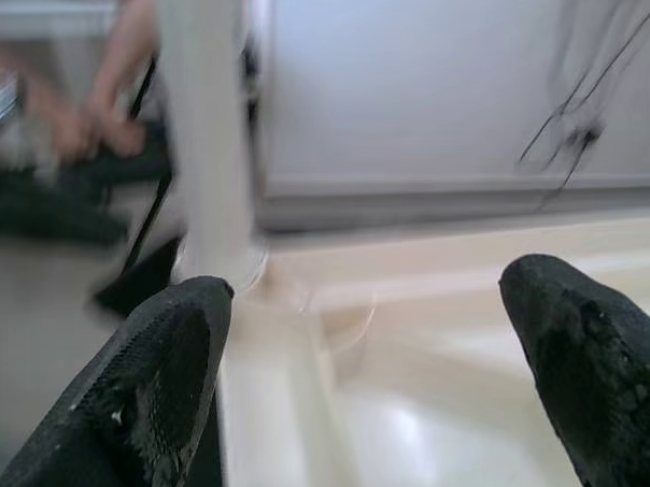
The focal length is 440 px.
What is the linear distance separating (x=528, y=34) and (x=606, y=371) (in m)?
0.97

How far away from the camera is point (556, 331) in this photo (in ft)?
0.26

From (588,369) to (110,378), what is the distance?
0.07 metres

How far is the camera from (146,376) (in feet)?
0.21

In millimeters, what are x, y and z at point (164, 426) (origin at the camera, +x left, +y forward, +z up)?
(26, 70, -29)

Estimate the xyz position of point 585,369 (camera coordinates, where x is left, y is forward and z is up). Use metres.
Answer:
(-0.043, 0.070, -0.021)

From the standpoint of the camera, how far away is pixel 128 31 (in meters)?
0.86

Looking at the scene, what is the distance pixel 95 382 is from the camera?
0.202ft

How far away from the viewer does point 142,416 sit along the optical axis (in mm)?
64

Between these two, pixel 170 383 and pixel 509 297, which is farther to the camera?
pixel 509 297

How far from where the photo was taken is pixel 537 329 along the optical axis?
0.09 meters

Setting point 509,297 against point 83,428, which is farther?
point 509,297

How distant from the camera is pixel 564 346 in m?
0.08

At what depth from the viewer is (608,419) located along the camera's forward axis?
0.216 feet

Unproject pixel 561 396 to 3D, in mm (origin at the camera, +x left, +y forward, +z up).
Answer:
(-42, 78, -27)

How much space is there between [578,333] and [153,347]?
0.227 ft

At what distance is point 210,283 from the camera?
0.311 feet

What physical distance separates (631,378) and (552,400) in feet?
0.07

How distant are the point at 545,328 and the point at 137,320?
0.243 ft

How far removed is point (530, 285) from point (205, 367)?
6.7 centimetres
